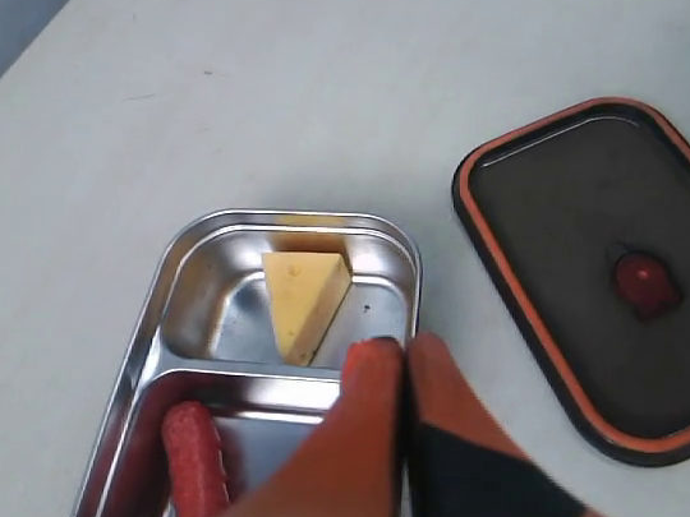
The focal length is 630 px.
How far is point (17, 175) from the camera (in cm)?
48.8
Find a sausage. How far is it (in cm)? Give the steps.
Pixel: (189, 434)
Edges: (168, 472), (221, 464)
Apparent size = √((221 − 168)² + (472 − 464)²) = 54 px
Physical size ≈ 2.7 cm
Depth = focal length × physical size ÷ apparent size = 630 × 2.7 ÷ 54 = 31.5 cm
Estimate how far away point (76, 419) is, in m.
0.379
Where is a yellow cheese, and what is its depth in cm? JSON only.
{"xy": [309, 284], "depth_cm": 37.0}
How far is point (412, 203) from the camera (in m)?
0.425
